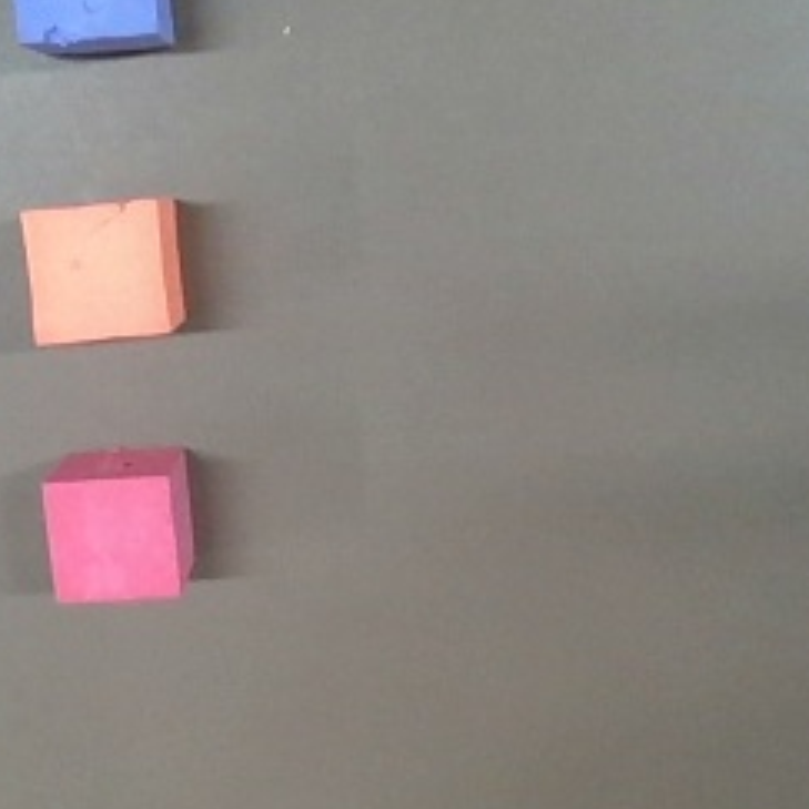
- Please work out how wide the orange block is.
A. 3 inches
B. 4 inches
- A. 3 inches
